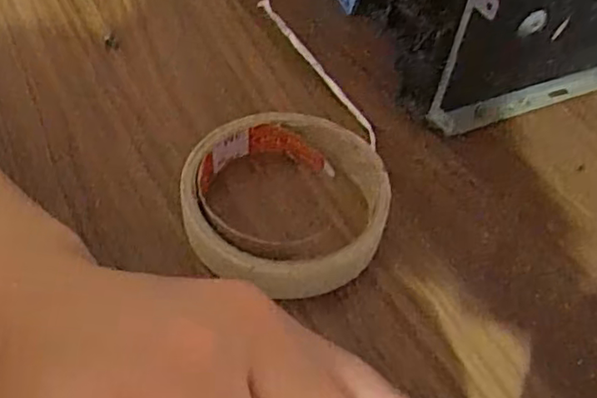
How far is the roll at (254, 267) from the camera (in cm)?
27.4
